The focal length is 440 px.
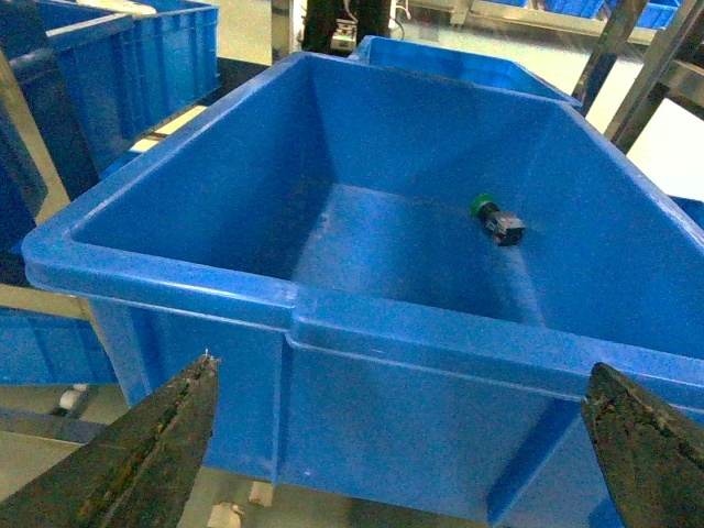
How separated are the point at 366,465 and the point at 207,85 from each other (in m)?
0.893

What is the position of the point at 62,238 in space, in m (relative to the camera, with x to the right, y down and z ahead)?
(-0.122, -0.014, 0.182)

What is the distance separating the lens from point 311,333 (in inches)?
6.49

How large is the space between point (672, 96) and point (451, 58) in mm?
431

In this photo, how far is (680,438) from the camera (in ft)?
0.238

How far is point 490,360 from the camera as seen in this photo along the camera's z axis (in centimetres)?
16.2

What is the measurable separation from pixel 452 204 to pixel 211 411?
0.582m

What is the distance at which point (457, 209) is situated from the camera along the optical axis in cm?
63.5

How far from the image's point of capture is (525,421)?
20.5 cm

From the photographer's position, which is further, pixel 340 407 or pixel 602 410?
pixel 340 407

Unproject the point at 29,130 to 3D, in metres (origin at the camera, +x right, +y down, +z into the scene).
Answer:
(-0.209, -0.090, 0.279)

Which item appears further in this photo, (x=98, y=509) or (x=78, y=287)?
(x=78, y=287)

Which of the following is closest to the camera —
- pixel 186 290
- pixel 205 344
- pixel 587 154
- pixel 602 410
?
pixel 602 410

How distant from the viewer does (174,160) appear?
0.262 m

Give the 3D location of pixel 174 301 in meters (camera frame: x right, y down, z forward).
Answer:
(-0.072, 0.012, 0.172)

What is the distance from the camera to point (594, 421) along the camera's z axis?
3.81 inches

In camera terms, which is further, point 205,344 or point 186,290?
point 205,344

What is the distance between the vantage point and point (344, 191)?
2.057 feet

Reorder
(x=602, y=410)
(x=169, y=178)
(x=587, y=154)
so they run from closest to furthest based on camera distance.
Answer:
(x=602, y=410) → (x=169, y=178) → (x=587, y=154)

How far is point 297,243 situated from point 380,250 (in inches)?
3.84

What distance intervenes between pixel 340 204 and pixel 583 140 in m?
0.299

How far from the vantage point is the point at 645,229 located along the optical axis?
32.3cm

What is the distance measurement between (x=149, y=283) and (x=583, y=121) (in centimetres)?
49.3
